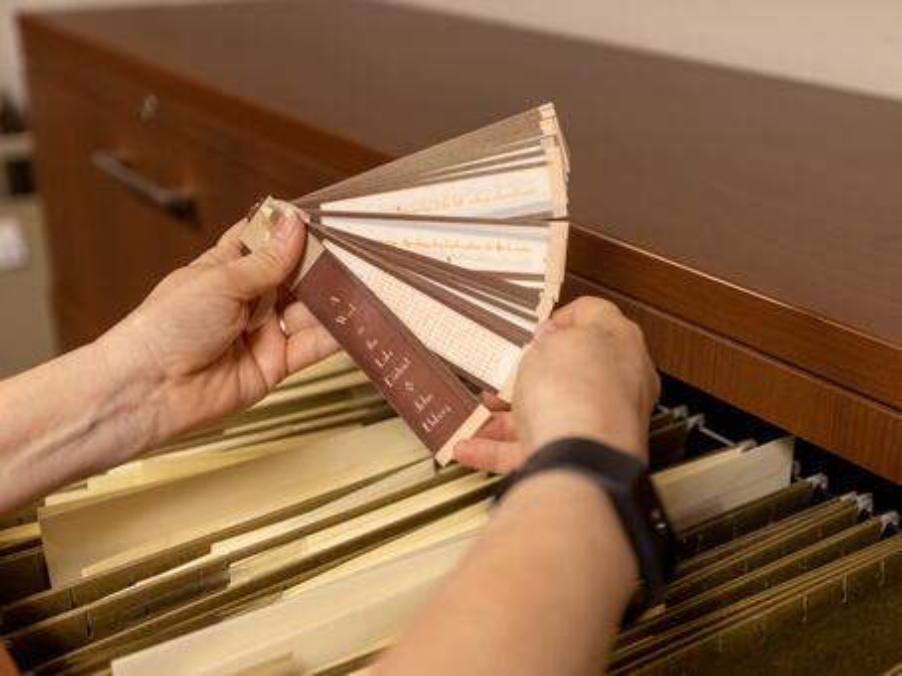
From this vantage point, how far off is the black wristwatch located at 624,502? Use a full sentence.
Answer:
Looking through the camera, the black wristwatch located at 624,502 is about 668 mm away.
